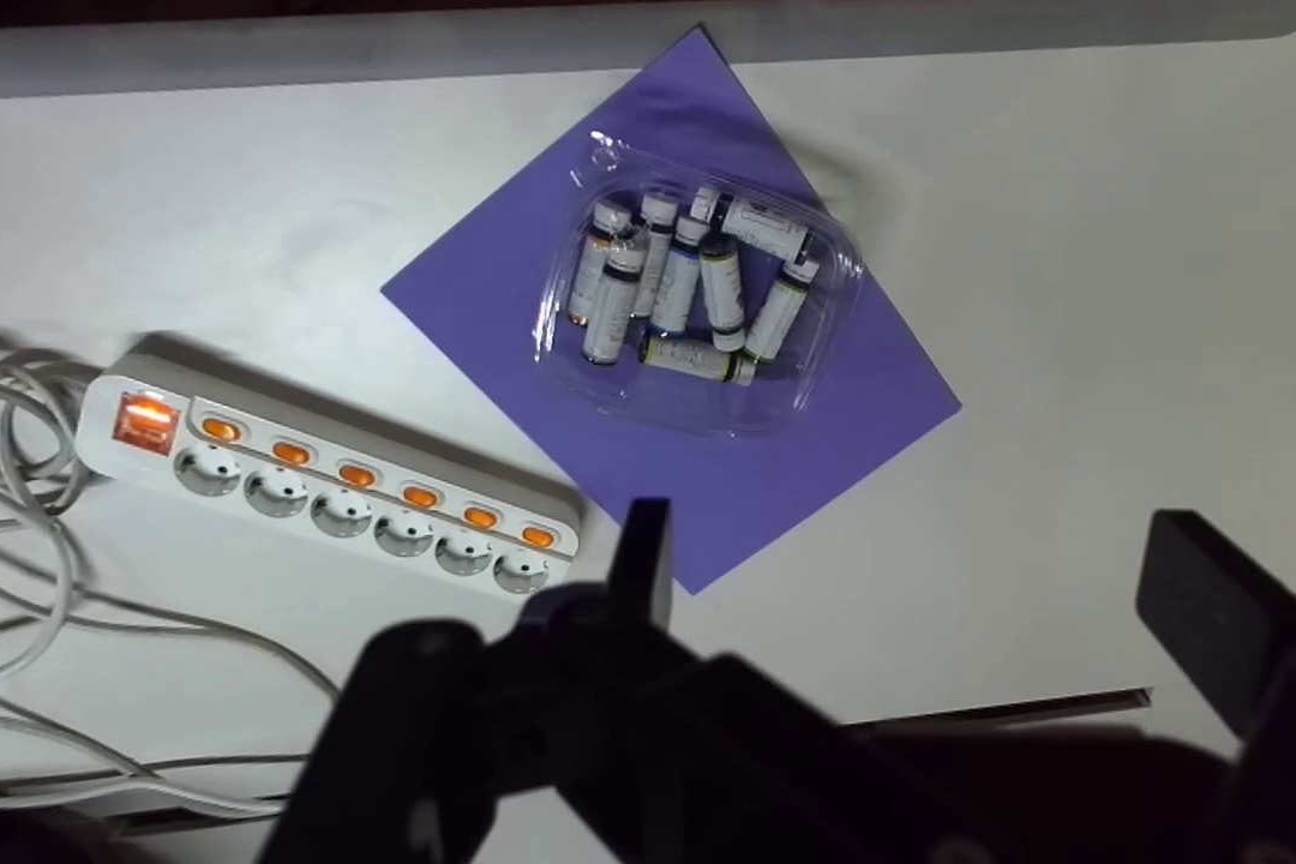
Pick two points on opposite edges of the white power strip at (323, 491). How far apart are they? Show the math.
True size ≈ 9.1 cm
Edges: (308, 536), (353, 410)
Size in pixels = sqrt((353 - 308)^2 + (536 - 410)^2) = 134 px
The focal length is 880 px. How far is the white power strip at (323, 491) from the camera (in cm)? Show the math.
Distance = focal length * true size / size in pixels = 880 * 9.1 / 134 = 59.8 cm
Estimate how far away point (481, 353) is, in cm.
59.1
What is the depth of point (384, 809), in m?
0.081
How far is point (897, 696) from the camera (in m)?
0.801
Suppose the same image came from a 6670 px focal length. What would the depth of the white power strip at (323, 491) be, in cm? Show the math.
Distance = focal length * true size / size in pixels = 6670 * 9.1 / 134 = 453.0 cm
